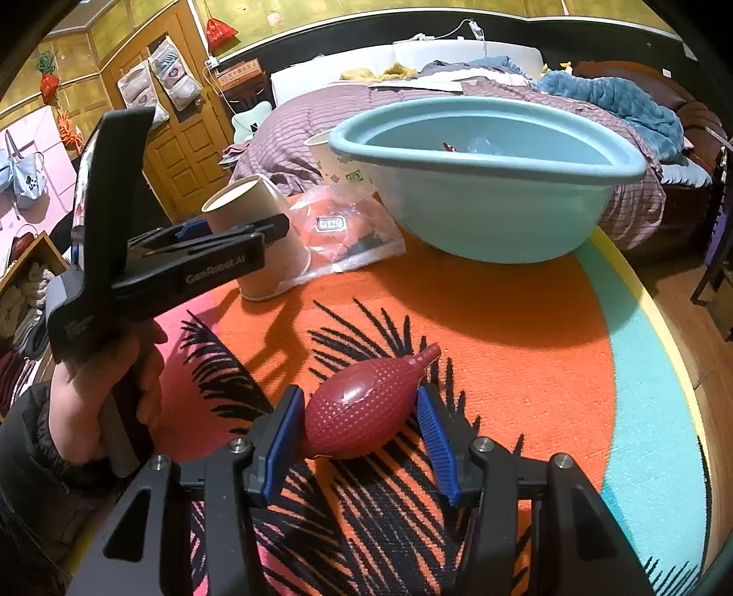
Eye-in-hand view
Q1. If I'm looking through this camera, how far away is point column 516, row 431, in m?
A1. approx. 0.118 metres

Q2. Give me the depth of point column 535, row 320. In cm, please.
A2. approx. 15.4 centimetres

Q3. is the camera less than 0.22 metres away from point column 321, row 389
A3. yes

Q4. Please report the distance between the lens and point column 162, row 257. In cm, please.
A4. approx. 10.7 centimetres

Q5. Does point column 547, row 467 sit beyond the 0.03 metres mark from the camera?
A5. yes

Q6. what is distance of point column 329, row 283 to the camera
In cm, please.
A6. approx. 21.8 centimetres

